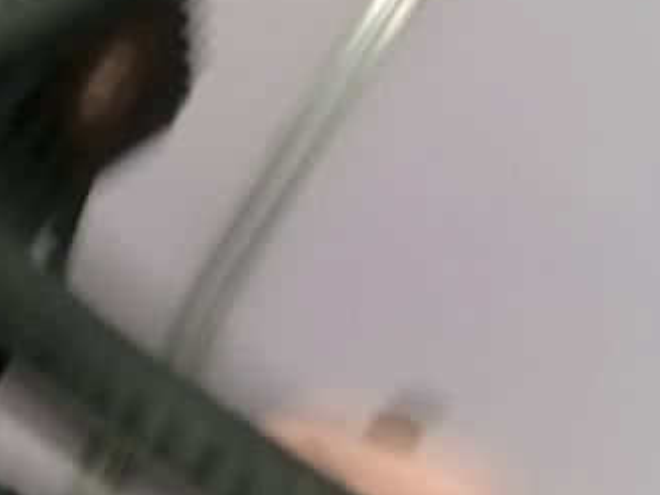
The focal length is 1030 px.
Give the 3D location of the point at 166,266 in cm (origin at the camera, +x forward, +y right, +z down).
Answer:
(82.0, -13.1, 1.5)

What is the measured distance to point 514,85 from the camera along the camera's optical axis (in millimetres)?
777

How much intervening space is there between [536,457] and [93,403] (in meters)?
0.630

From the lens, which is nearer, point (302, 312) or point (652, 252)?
point (652, 252)

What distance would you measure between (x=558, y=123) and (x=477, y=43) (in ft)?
0.354

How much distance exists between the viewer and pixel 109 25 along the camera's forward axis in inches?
5.75

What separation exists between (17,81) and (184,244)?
69.2 centimetres

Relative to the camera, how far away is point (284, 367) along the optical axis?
32.10 inches

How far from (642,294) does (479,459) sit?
0.159 m

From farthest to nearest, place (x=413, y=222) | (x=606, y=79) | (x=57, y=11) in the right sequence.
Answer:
(x=413, y=222) > (x=606, y=79) > (x=57, y=11)

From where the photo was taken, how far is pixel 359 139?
0.844 meters

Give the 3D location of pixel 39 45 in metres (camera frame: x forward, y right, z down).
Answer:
(0.135, -0.039, -0.027)

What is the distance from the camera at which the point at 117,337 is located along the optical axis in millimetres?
79

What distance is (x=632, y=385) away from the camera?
652 mm

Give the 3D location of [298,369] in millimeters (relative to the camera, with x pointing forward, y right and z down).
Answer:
(806, -25, 96)

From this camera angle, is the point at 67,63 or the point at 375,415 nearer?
the point at 67,63

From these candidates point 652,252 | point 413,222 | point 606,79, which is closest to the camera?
point 652,252

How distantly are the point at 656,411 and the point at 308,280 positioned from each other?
1.007 ft

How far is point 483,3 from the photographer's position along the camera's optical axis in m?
0.819

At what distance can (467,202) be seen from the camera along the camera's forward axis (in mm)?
767

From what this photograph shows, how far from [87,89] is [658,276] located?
0.577 metres

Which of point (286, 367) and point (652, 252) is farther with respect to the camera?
point (286, 367)

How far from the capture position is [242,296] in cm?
86.2
